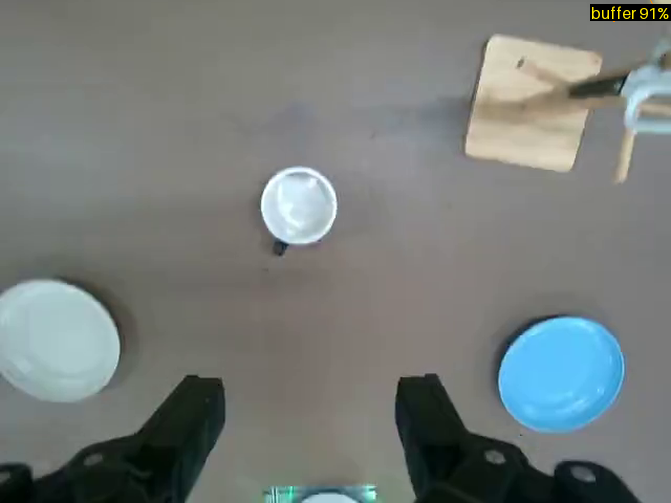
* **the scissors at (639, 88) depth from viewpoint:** 342 mm
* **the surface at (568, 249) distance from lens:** 614 mm
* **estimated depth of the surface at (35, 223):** 600 mm
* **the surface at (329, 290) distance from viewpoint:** 626 mm
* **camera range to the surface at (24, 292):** 602 mm
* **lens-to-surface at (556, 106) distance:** 474 mm
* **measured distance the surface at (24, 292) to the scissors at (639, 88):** 796 mm
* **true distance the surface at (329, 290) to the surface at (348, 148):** 215 mm
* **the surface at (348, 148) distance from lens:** 580 mm
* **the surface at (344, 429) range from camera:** 678 mm
